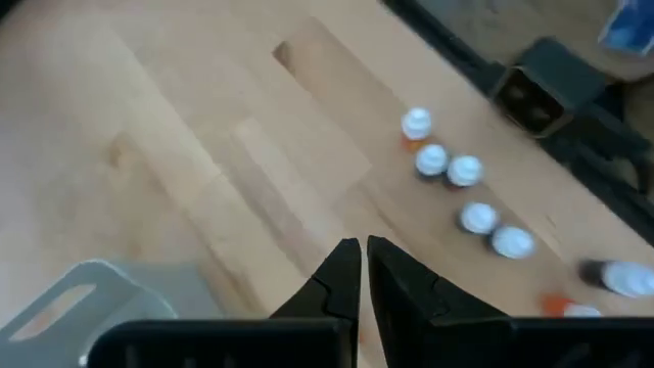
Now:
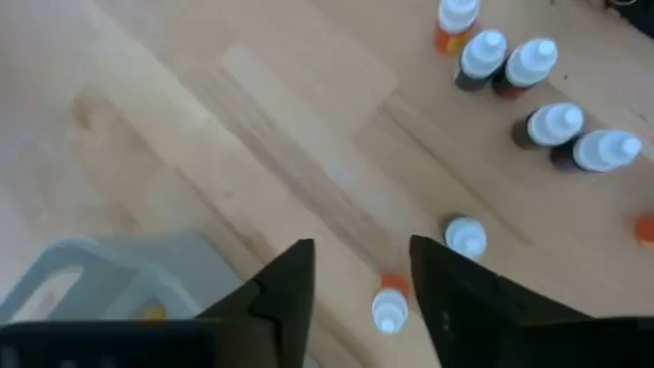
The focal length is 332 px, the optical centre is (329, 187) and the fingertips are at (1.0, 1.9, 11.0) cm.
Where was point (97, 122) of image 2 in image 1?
[125, 164]
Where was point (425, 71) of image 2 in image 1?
[391, 162]
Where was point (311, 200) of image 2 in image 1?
[291, 251]
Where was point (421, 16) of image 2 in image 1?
[390, 122]
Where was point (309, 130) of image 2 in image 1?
[298, 194]
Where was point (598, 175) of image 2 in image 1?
[512, 260]
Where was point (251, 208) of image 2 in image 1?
[241, 252]
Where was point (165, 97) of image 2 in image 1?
[185, 152]
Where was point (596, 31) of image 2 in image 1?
[520, 153]
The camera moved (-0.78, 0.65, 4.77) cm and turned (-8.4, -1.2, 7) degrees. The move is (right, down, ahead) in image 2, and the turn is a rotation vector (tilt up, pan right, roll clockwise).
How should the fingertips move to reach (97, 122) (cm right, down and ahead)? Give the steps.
In image 1: (125, 164)
Lens distortion: small
Without the rotation = (125, 164) rotated by (8.4, 1.2, -7) degrees = (127, 140)
Shift in x = 127 - 97 = 30 px
Pixels from centre = 127 - 329 = -202 px
Depth = (focal length * move right - pixels from centre * move ahead) / shift = (332 * (-0.78) - (-202) * 4.77) / 30 = (-258.96 - (-963.54)) / 30 = 704.58 / 30 = 23.5 cm
Right of the camera: about -16.6 cm
Down from the camera: about -4.7 cm
From the fingertips = (right, down, depth) - fingertips = (-16.6, -4.7, 23.5) - (1.0, 1.9, 11.0) = (-17.6, -6.6, 12.5) cm
Would the fingertips close on that exact spot? no
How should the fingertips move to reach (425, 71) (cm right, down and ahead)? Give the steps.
In image 1: (391, 162)
Lens distortion: small
Without the rotation = (391, 162) rotated by (8.4, 1.2, -7) degrees = (393, 104)
Shift in y = 104 - 71 = 33 px
Pixels from centre = 104 - 187 = -83 px
Depth = (focal length * move down - pixels from centre * move ahead) / shift = (332 * 0.65 - (-83) * 4.77) / 33 = (215.8 - (-395.91)) / 33 = 611.71 / 33 = 18.5 cm
Right of the camera = (x - centre x) * depth / focal length = (425 - 329) * 18.5 / 332 = 5.3 cm
Down from the camera = (y - centre y) * depth / focal length = (71 - 187) * 18.5 / 332 = -6.5 cm
From the fingertips = (right, down, depth) - fingertips = (5.3, -6.5, 18.5) - (1.0, 1.9, 11.0) = (4.3, -8.4, 7.5) cm
Would the fingertips close on that exact spot? no
